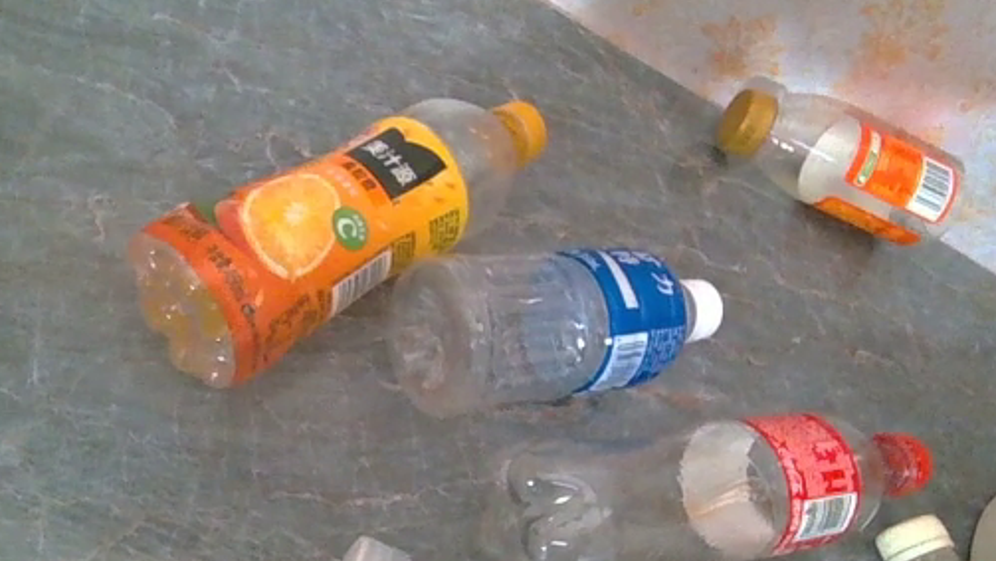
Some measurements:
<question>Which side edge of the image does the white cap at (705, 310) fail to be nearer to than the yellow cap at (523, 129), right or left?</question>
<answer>left</answer>
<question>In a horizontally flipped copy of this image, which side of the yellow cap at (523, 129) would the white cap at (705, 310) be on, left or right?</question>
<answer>left</answer>
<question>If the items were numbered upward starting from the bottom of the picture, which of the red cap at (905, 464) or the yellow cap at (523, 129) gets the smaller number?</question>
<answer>the red cap</answer>
